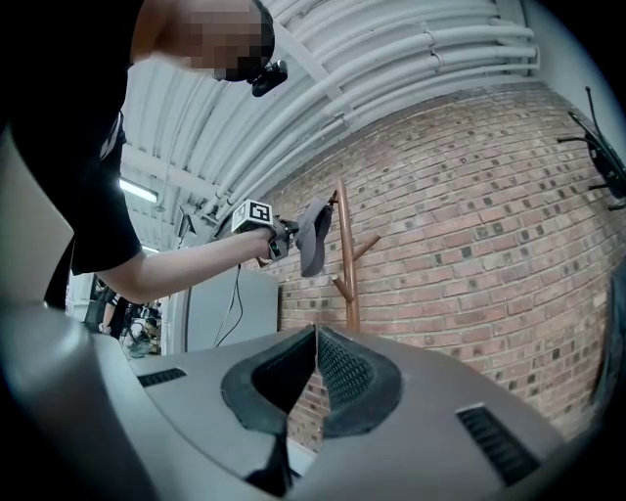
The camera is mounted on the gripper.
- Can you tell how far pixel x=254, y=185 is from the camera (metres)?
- About 1.381 m.
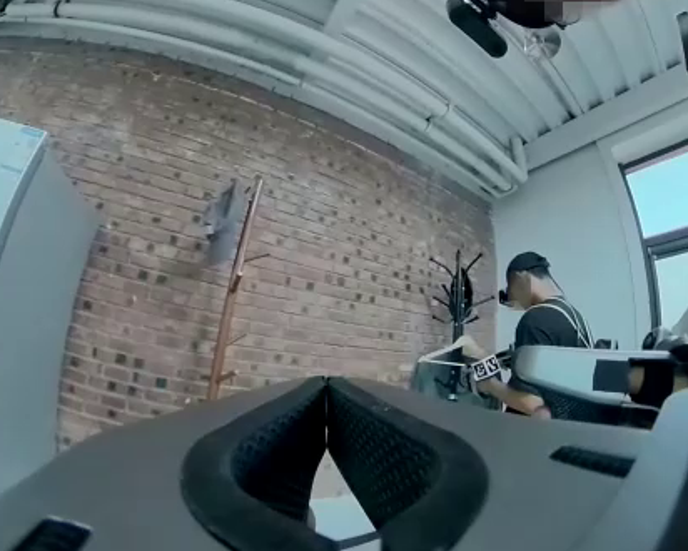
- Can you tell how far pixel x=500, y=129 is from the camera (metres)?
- About 1.741 m.
